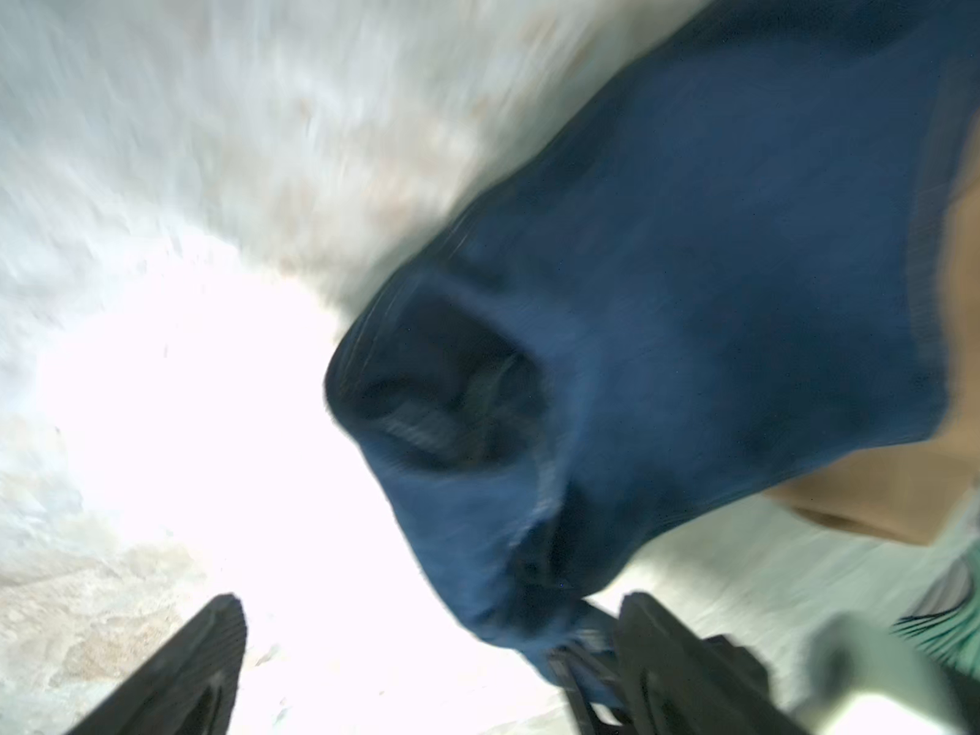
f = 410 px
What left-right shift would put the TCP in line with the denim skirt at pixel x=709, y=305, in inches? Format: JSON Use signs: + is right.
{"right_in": 5.2}

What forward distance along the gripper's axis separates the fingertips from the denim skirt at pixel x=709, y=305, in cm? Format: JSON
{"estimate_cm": 12.5}

